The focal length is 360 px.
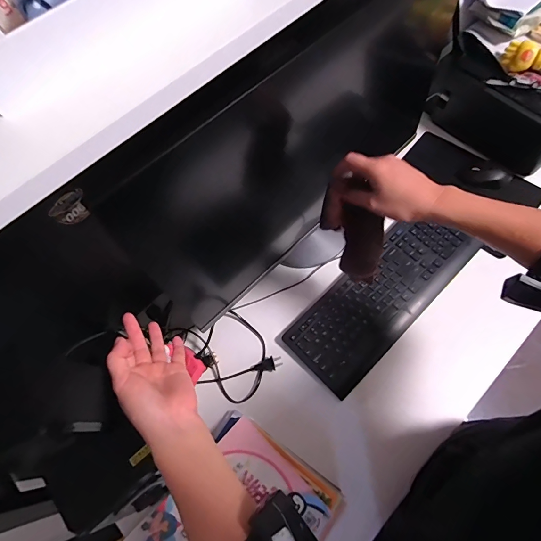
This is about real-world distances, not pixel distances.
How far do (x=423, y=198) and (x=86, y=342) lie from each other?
0.438 meters

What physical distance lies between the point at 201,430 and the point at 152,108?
286 mm

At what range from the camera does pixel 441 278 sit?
674 millimetres

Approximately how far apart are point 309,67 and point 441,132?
34.6 cm

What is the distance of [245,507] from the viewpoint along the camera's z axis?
0.317 metres

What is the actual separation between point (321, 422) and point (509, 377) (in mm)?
1072

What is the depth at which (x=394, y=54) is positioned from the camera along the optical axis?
2.586 ft

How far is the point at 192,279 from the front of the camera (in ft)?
2.316

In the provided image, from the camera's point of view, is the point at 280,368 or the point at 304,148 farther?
the point at 304,148

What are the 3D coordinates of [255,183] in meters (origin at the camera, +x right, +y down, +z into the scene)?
(-0.031, -0.174, 0.710)

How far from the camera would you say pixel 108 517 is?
1.300ft

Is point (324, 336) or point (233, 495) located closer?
point (233, 495)

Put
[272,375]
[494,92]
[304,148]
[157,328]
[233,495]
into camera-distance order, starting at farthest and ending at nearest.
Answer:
[304,148] → [494,92] → [272,375] → [157,328] → [233,495]

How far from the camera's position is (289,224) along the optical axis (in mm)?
759

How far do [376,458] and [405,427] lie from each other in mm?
72

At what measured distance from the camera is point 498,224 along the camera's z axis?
385 millimetres

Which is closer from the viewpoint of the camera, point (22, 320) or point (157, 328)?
point (157, 328)

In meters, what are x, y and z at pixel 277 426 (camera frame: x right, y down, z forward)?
(0.012, 0.266, 0.607)

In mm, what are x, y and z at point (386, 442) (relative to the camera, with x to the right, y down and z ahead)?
(195, 289, 597)

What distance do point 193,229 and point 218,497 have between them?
1.633 feet

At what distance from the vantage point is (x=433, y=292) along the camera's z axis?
2.201 feet

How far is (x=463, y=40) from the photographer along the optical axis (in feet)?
2.447

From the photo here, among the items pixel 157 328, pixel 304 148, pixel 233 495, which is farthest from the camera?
pixel 304 148
